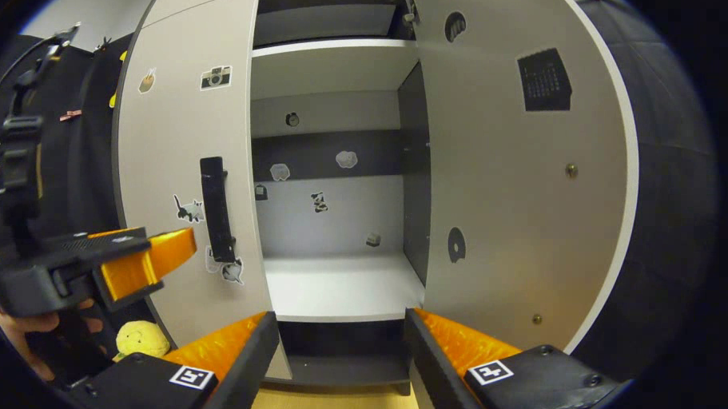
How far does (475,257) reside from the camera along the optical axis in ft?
0.654

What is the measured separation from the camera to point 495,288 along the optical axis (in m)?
0.164

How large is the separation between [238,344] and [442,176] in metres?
0.257

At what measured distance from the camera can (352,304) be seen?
0.367 metres

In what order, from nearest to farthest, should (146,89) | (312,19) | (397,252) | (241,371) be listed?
(241,371), (146,89), (312,19), (397,252)

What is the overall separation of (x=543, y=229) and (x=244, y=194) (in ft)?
0.959

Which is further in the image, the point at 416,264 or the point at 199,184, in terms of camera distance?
the point at 416,264

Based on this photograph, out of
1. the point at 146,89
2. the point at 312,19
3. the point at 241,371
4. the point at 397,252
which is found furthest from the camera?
the point at 397,252

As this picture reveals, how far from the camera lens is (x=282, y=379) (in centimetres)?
36.6

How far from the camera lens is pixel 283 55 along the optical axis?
0.302 metres

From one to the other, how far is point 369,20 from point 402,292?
0.614 metres

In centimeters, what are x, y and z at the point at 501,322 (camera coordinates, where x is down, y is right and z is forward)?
(9.6, 10.2, 14.7)

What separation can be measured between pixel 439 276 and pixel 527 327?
0.170 m

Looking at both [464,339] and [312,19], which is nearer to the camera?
[464,339]

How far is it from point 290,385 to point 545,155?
2.147 feet

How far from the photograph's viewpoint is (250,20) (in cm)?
23.9

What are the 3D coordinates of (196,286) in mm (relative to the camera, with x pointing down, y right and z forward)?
(141, -244, 300)

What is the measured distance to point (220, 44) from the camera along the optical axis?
0.789 feet

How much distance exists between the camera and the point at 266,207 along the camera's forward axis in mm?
559

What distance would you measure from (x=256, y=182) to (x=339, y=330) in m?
0.433

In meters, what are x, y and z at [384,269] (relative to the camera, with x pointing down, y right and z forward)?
(0.148, 0.043, 0.496)

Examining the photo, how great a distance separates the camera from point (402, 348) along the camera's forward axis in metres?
0.454

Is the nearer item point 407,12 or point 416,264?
point 407,12
